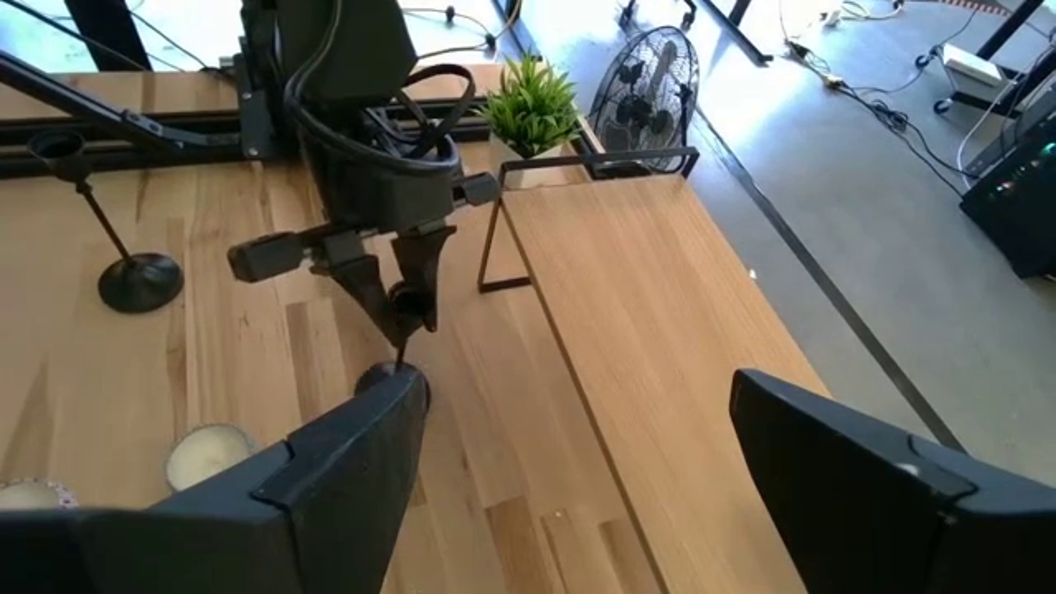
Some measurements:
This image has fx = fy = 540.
If someone meant to list the pale round cup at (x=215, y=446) and the plant from left to right but mistakenly went right to left, which would they name first, the pale round cup or the plant?
Answer: the plant
After rotating the image 180 degrees, would the plant be shown lower than the pale round cup?
Answer: yes
Which side edge of the frame is the black candle stick holder at (x=141, y=281) farthest from: left or right?
Answer: right
If this photo were printed and then turned round through a full circle, which side would the pale round cup be on, left or right?
Answer: left
If a banner gradually covered the image from the top down, which of the pale round cup or the plant would be hidden first?
Answer: the plant
